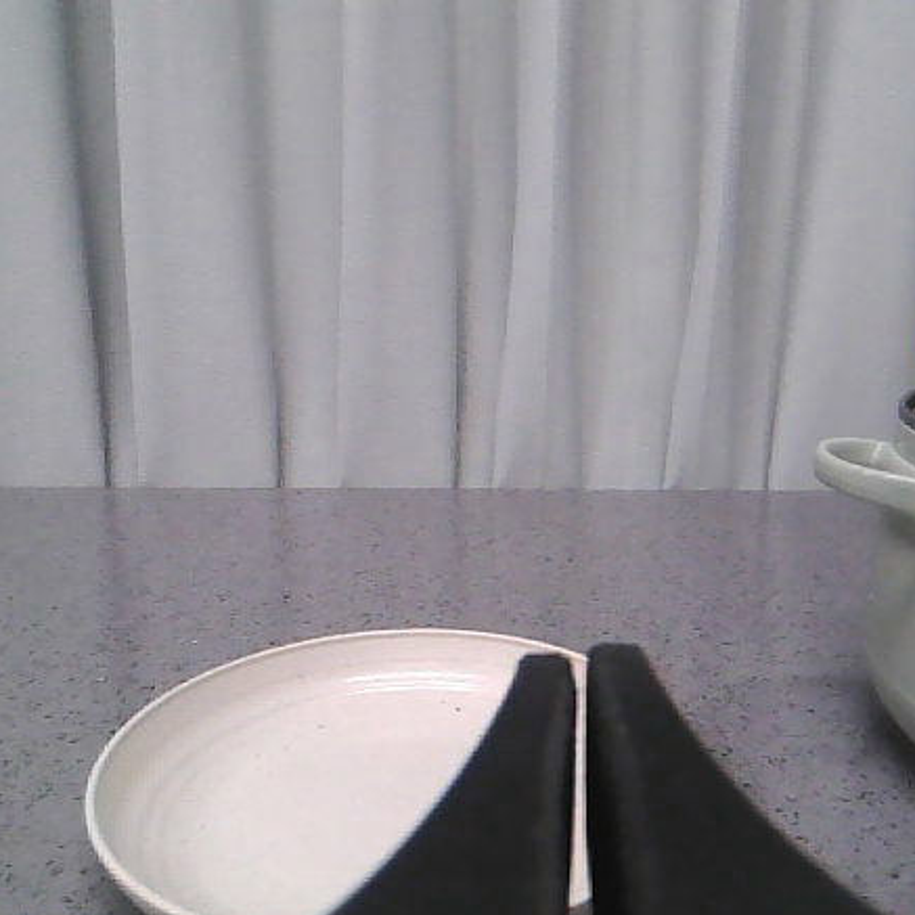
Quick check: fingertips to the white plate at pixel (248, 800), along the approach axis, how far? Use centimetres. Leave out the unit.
18.9
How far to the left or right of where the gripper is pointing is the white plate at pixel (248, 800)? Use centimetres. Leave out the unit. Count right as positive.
-10.9
